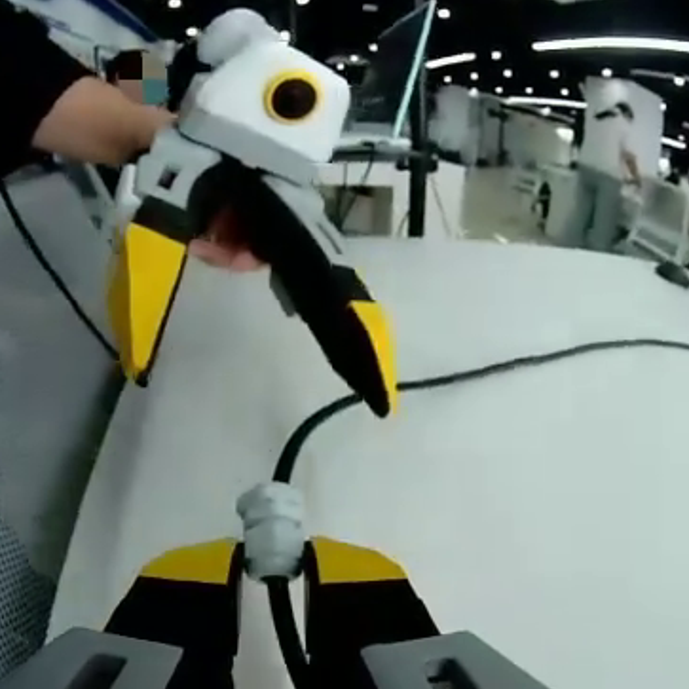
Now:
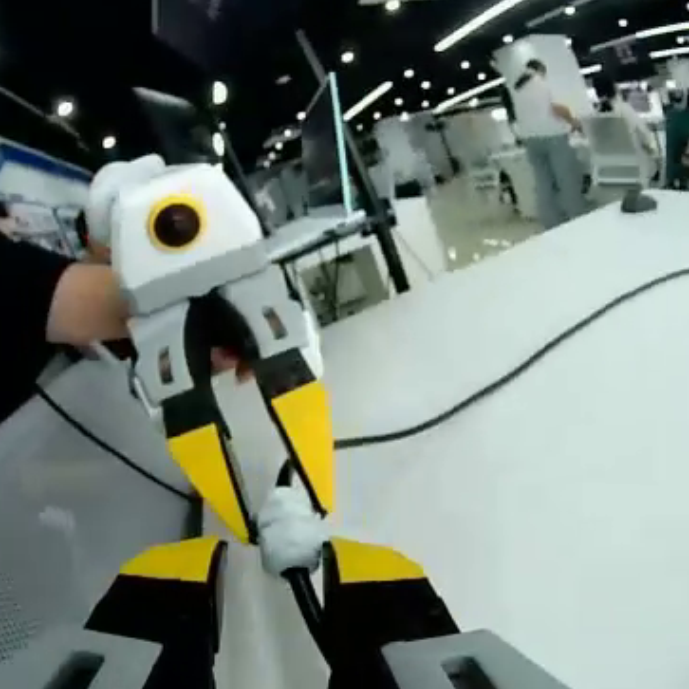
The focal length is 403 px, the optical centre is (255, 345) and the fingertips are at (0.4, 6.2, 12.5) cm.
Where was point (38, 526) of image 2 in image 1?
out of view
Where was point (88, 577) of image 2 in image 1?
out of view
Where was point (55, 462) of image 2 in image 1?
out of view
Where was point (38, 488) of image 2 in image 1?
out of view
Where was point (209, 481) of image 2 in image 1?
[142, 334]
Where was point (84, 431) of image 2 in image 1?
[35, 250]
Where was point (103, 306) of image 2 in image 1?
[109, 129]
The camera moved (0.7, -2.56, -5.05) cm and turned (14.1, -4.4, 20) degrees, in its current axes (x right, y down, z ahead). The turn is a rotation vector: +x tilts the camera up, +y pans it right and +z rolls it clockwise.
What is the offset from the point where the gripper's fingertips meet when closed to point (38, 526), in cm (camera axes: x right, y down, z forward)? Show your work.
Same point in image 1: out of view, so can't triangulate
Depth ≈ 22.7 cm
Right of the camera ≈ -14.8 cm
Down from the camera ≈ 12.4 cm
From the fingertips = (right, down, depth) - fingertips = (-14.8, 12.4, 22.7) - (0.4, 6.2, 12.5) = (-15.2, 6.2, 10.2) cm
If I closed now, would that point be between the fingertips? no
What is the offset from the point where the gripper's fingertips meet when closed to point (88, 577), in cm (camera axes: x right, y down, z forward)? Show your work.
Same point in image 1: out of view, so can't triangulate
Depth ≈ 21.9 cm
Right of the camera ≈ -11.1 cm
Down from the camera ≈ 15.5 cm
From the fingertips = (right, down, depth) - fingertips = (-11.1, 15.5, 21.9) - (0.4, 6.2, 12.5) = (-11.5, 9.3, 9.4) cm
If I closed now, would that point be between the fingertips? no
